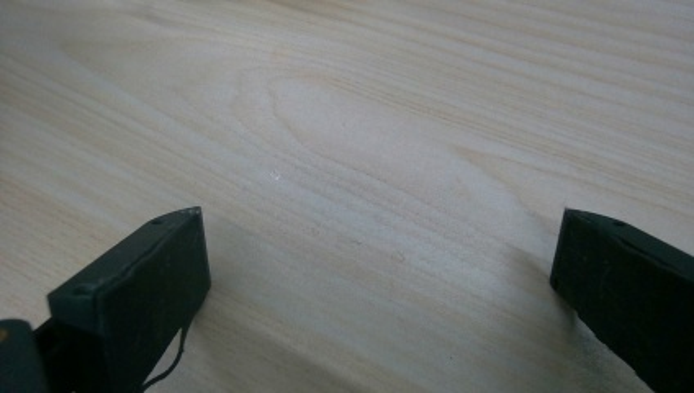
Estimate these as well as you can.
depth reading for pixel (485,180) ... 110 mm.
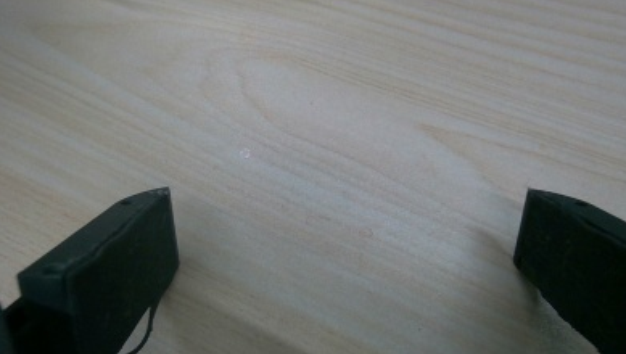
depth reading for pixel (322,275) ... 94 mm.
